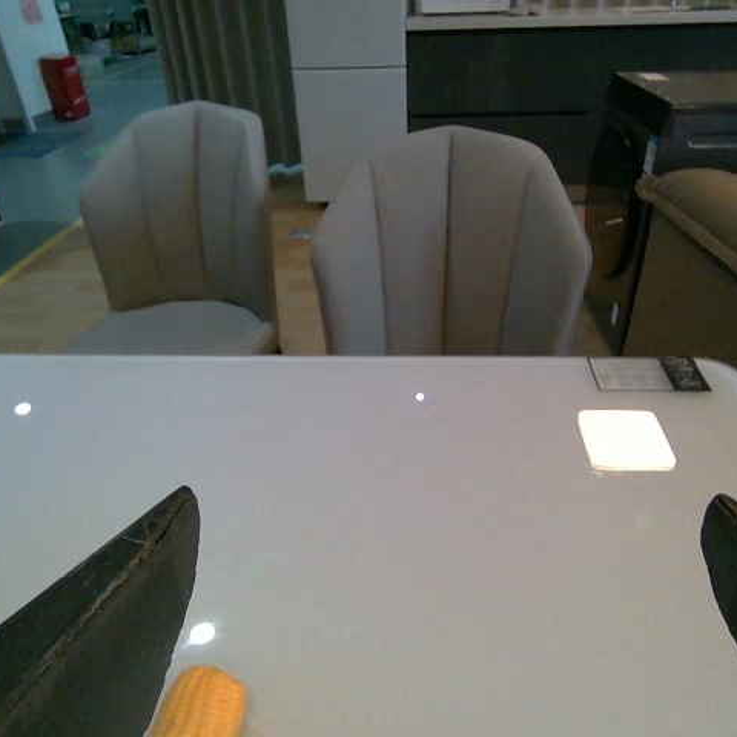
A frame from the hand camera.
Operator: What horizontal-and-vertical displacement aligns the gripper with the corn near (206,699), in centimetres?
Robot: 13.4 cm left, 30.8 cm down
Operator: After a 25 cm push forward along its pointing axis, is the end effector still shy of the corn near (206,699)?
Robot: No
